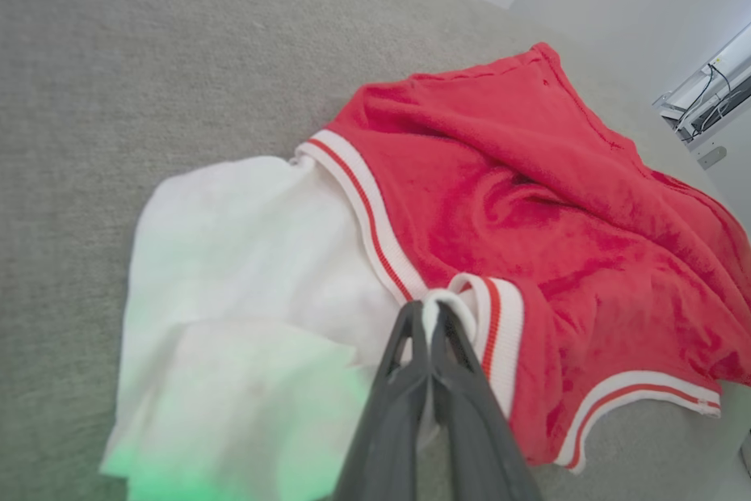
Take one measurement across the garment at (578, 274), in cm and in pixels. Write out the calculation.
Real size: about 23.5 cm
Edges: (414, 75), (687, 407)
Size in pixels = sqrt((687 - 414)^2 + (407 - 75)^2) = 430 px
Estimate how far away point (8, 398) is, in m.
0.083
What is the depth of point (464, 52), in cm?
27.4
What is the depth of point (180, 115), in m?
0.137
